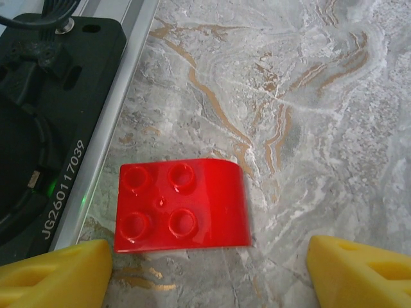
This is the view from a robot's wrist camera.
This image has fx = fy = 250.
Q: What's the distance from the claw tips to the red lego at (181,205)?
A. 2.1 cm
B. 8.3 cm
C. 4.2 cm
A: A.
